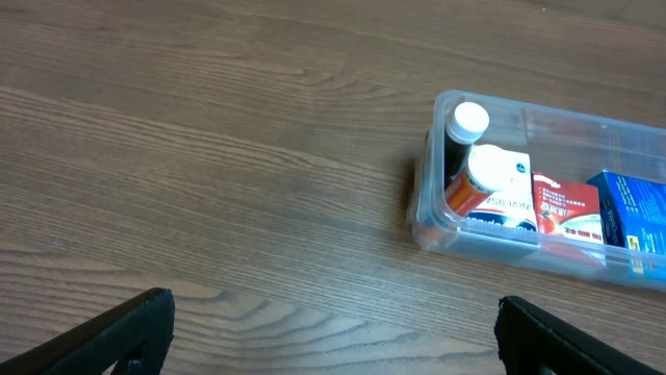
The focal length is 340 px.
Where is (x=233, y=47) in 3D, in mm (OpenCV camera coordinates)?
(-132, -184, 440)

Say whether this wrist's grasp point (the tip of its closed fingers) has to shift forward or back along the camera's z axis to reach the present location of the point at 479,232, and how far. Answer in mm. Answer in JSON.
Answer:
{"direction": "forward", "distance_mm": 165}

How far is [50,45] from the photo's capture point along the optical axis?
411 millimetres

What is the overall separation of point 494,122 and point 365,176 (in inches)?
5.52

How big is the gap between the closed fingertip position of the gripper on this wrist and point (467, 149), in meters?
0.24

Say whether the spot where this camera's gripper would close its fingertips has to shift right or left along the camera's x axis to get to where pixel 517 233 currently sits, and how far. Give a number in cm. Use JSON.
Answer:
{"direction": "right", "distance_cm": 14.0}

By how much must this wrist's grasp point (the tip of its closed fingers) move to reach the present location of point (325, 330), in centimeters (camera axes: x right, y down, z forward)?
(-0.7, 9.3, 20.6)

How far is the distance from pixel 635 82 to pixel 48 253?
75.5cm

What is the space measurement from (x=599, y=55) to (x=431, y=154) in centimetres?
43.2

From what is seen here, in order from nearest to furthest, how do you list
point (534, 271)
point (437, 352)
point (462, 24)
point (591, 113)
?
point (437, 352) < point (534, 271) < point (591, 113) < point (462, 24)

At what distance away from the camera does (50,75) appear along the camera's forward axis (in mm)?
392

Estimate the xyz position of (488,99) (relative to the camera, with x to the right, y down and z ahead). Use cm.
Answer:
(14.1, -8.1, 30.8)

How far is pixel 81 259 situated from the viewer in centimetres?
30.7

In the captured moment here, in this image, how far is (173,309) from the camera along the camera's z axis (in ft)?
0.32

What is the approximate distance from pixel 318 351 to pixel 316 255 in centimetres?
8.5

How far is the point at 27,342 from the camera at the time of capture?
0.28m

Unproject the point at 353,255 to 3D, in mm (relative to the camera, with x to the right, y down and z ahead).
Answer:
(19, 66, 334)

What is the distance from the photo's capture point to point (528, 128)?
33.2 cm

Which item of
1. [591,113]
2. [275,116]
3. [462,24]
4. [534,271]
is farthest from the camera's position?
[462,24]

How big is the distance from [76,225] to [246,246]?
6.38 inches

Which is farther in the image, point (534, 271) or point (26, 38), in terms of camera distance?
point (26, 38)

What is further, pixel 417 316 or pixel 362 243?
pixel 362 243

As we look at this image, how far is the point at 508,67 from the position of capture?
47.7cm

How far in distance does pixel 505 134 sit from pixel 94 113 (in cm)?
44.7

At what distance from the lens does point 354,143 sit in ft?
1.29

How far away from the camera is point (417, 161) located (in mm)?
384

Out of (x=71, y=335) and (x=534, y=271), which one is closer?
(x=71, y=335)
